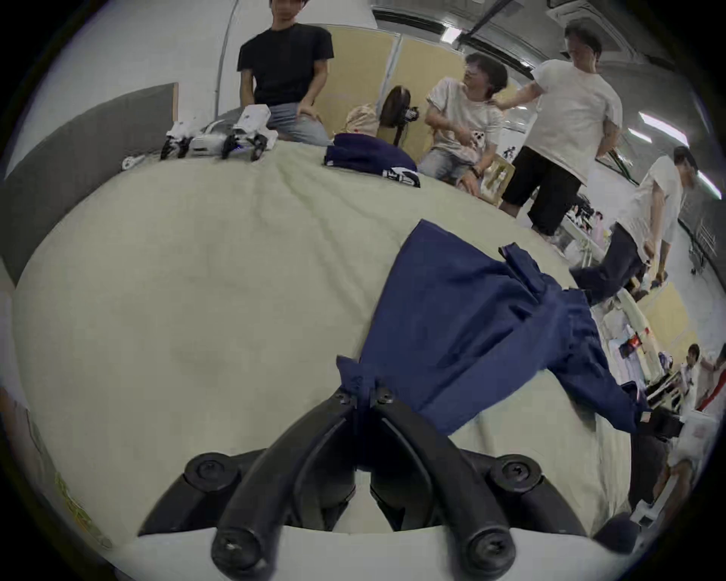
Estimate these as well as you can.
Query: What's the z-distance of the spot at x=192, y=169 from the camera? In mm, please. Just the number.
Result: 442
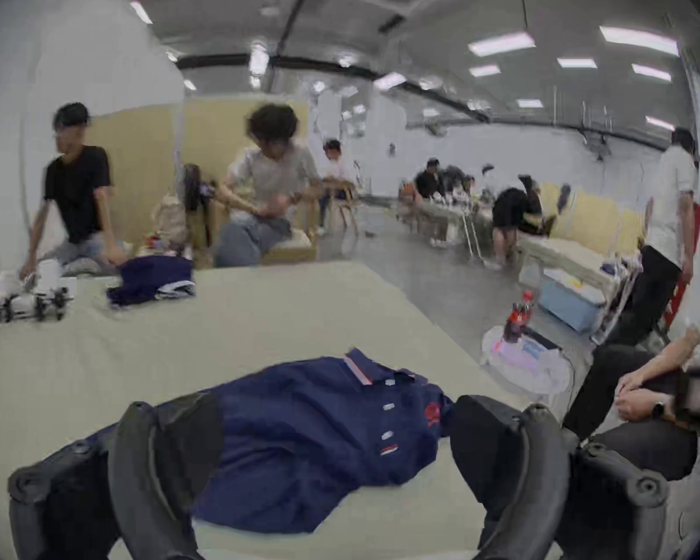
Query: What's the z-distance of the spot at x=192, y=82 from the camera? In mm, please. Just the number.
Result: 4013
